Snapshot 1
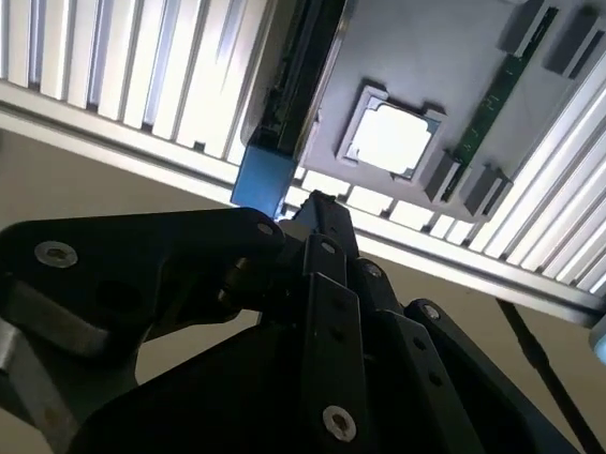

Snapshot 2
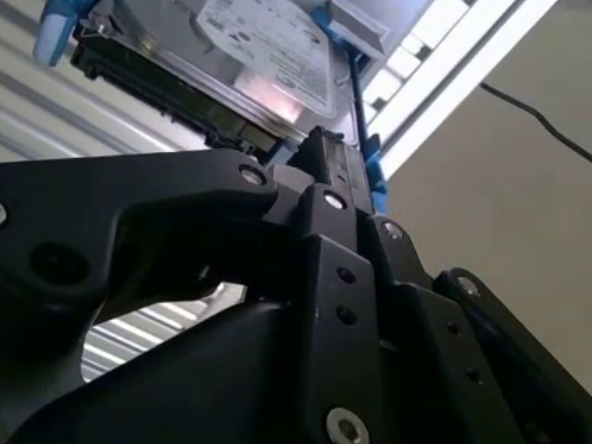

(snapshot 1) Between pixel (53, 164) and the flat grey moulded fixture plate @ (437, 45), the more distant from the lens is pixel (53, 164).
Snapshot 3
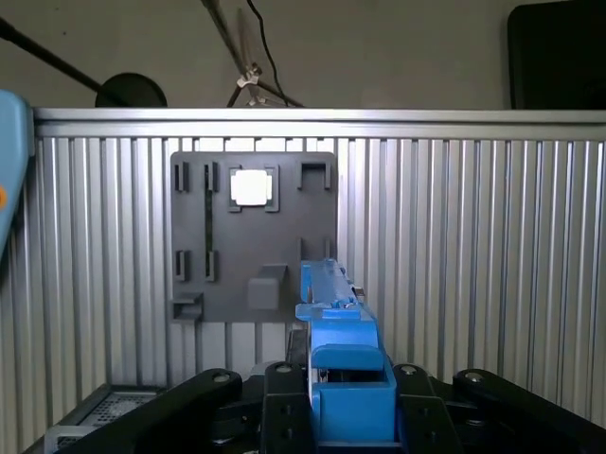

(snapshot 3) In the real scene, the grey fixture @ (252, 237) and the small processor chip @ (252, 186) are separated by 0.063m, point to point.
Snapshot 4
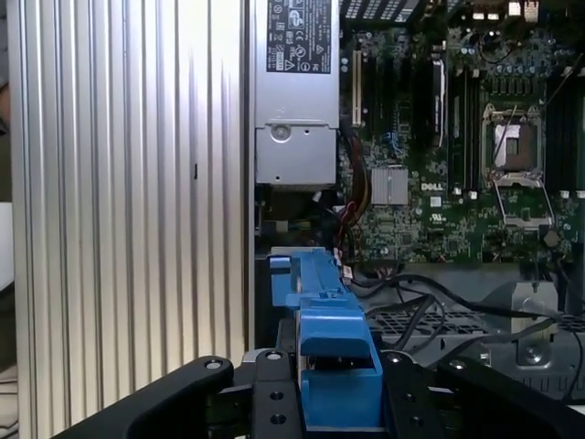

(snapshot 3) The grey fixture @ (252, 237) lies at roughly 0.473m from the camera.
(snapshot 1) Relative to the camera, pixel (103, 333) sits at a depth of 0.066m.
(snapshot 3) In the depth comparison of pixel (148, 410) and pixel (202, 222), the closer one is pixel (148, 410).
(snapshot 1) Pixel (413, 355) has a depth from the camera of 0.088m.
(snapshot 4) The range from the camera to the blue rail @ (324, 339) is 0.105m.
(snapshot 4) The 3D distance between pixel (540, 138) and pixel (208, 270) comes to 0.450m.
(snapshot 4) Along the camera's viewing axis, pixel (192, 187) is 0.467m out.
